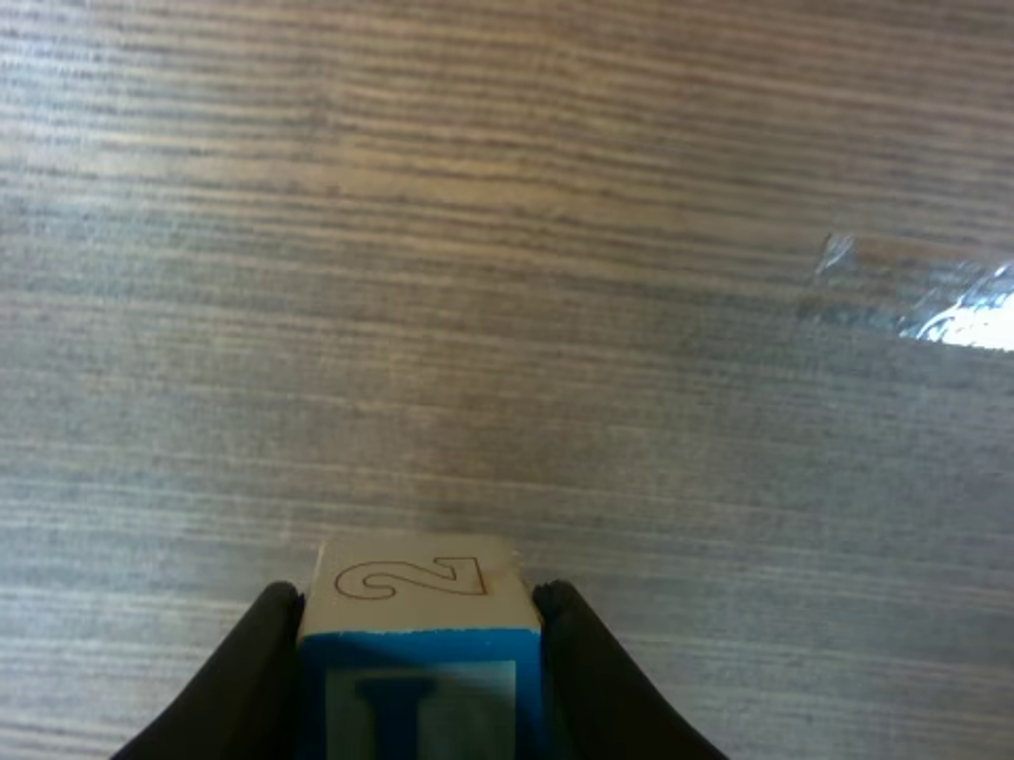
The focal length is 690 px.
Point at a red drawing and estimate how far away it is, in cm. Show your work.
Location: (364, 581)
Edge pixels: (334, 581), (480, 575)
Apparent size = sqrt((480 - 334)^2 + (581 - 575)^2) = 146 px
Real size ≈ 2.0 cm
Distance = focal length * real size / apparent size = 690 * 2.0 / 146 = 9.5 cm
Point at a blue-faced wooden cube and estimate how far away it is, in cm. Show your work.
Location: (419, 623)
Edge pixels: (301, 647), (539, 647)
Apparent size = 539 - 301 = 238 px
Real size ≈ 2.8 cm
Distance = focal length * real size / apparent size = 690 * 2.8 / 238 = 8.1 cm
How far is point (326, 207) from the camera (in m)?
0.132
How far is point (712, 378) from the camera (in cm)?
14.1
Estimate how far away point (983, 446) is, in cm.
14.6
